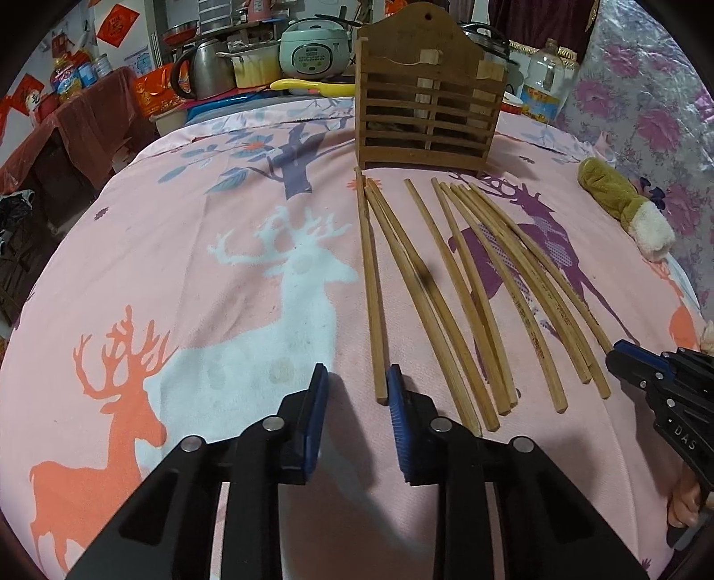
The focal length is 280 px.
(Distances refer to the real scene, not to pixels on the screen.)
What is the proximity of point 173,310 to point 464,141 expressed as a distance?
0.969ft

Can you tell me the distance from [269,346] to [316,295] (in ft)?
0.131

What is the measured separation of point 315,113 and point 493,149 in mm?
279

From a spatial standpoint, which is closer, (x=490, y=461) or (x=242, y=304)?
(x=490, y=461)

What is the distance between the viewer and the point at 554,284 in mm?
171

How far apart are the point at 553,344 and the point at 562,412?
45 millimetres

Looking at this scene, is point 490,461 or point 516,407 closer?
point 490,461

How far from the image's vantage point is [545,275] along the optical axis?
0.173 m

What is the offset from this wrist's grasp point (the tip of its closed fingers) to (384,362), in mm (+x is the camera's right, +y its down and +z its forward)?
(13, -6, 2)

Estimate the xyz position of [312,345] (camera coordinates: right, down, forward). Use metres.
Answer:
(-0.023, 0.021, 0.136)

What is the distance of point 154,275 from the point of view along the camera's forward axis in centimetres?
15.9

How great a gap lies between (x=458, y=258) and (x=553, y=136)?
1.889 feet

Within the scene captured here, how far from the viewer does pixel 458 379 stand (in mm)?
126

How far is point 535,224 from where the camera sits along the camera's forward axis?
21.3cm

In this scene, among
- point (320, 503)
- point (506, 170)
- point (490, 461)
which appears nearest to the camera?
point (490, 461)

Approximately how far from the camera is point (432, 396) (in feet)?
0.403

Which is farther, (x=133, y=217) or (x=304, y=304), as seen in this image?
(x=133, y=217)

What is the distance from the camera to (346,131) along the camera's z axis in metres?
0.300

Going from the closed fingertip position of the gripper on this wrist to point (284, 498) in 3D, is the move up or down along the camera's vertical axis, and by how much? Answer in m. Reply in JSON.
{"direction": "down", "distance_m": 0.047}

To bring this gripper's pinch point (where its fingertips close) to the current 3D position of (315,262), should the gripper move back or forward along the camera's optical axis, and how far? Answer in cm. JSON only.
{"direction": "forward", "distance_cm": 3.8}

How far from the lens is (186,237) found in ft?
0.597

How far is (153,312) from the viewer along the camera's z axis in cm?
14.1

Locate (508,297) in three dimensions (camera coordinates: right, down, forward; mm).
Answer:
(98, -4, 160)

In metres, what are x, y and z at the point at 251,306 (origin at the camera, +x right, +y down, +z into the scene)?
(-0.060, 0.001, 0.147)

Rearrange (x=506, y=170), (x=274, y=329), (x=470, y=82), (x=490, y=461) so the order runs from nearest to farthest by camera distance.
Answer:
(x=490, y=461) → (x=274, y=329) → (x=470, y=82) → (x=506, y=170)

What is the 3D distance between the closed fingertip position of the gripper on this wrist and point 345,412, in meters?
0.020

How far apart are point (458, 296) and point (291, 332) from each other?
99mm
